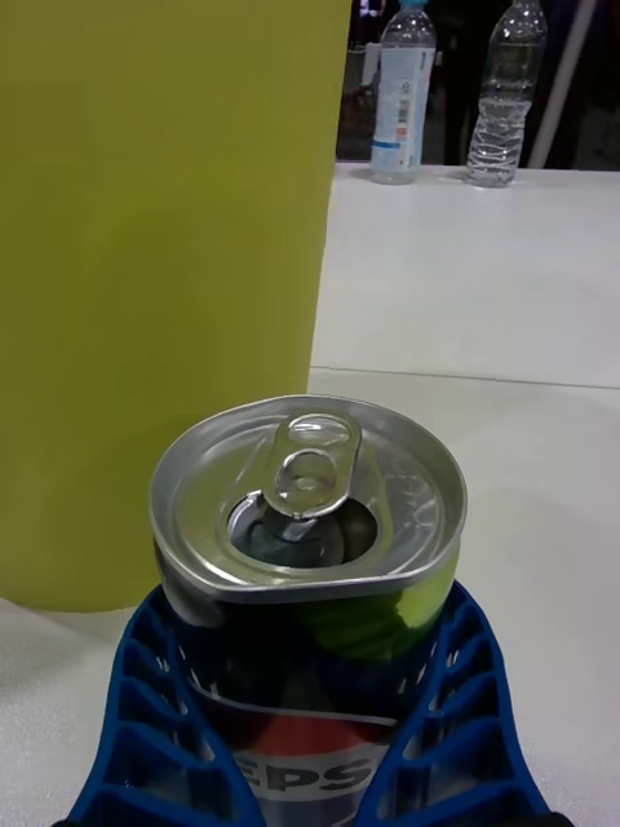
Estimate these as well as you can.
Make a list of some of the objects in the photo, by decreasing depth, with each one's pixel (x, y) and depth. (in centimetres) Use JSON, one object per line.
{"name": "clear plastic bottle", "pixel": [408, 43], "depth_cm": 58.7}
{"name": "clear plastic bottle", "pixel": [518, 39], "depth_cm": 57.7}

